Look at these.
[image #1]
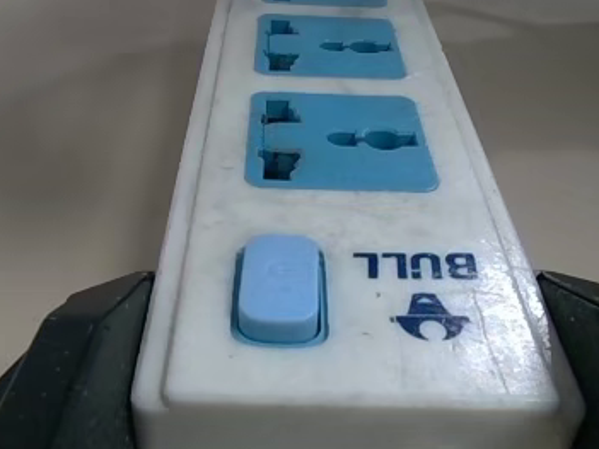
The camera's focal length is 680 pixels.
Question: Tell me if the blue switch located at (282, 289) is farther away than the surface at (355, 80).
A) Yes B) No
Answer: B

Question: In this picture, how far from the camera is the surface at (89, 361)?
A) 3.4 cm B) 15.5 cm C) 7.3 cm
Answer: C

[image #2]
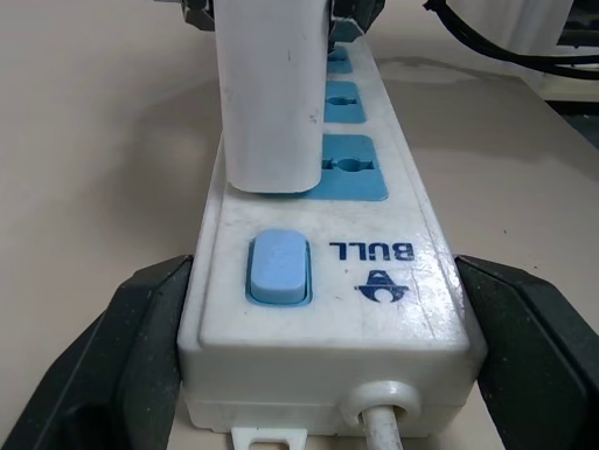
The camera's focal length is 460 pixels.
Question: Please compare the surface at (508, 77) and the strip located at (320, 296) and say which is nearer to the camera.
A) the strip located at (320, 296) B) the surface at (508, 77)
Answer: A

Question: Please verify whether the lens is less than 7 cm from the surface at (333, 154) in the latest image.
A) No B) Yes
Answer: A

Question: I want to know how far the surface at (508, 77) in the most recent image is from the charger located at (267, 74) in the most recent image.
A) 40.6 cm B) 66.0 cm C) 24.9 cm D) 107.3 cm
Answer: C

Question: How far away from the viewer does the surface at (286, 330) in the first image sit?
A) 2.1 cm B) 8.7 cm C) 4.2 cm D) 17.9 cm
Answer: B

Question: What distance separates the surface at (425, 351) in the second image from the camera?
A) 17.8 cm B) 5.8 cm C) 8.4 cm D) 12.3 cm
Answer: C

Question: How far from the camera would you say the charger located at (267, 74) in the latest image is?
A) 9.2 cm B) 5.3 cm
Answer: A

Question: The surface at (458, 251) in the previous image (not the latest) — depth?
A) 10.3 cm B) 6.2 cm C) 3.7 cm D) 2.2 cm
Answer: A

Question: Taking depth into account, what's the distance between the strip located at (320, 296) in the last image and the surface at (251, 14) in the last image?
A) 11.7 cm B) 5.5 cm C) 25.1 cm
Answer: B

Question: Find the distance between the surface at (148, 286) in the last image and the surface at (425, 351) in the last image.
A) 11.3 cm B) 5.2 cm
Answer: B

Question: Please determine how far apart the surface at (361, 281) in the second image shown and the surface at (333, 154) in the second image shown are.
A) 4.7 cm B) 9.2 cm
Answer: A

